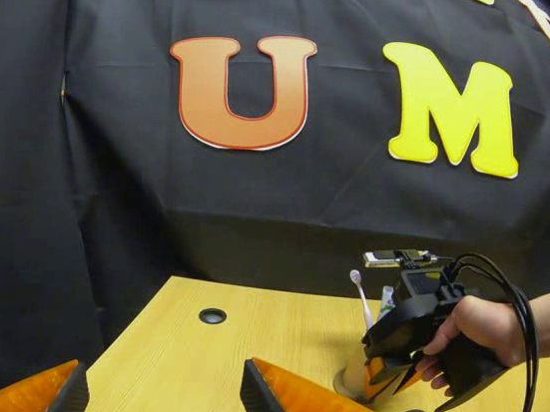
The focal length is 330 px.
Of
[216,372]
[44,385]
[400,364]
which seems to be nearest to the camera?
[44,385]

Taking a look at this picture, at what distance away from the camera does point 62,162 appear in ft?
1.850

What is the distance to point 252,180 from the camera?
65.7 centimetres

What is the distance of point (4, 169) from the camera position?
44.5cm

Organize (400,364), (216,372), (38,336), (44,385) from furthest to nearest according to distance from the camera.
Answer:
1. (38,336)
2. (216,372)
3. (400,364)
4. (44,385)

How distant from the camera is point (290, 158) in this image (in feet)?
2.155

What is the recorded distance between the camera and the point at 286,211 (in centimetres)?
66.5

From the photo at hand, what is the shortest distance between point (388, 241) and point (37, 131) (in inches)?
31.38

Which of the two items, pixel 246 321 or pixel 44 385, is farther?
pixel 246 321

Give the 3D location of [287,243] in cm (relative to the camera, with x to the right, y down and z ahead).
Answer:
(3.0, 9.0, 67.4)

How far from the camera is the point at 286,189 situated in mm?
661

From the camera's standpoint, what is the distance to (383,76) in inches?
24.53

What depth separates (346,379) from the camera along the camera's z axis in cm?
38.8

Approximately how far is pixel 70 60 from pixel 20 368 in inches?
33.69

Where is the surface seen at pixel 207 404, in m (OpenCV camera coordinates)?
(-0.065, 0.280, 0.316)

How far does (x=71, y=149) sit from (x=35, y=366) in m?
0.612

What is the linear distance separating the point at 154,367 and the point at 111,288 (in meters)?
0.417

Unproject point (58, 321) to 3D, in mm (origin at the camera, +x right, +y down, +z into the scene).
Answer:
(-490, 310, 562)

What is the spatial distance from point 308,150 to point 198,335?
46.2 cm

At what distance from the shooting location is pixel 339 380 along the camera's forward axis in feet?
1.309

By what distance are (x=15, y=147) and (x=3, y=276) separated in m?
0.313

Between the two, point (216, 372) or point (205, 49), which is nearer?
point (216, 372)

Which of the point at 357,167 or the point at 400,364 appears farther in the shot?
the point at 357,167
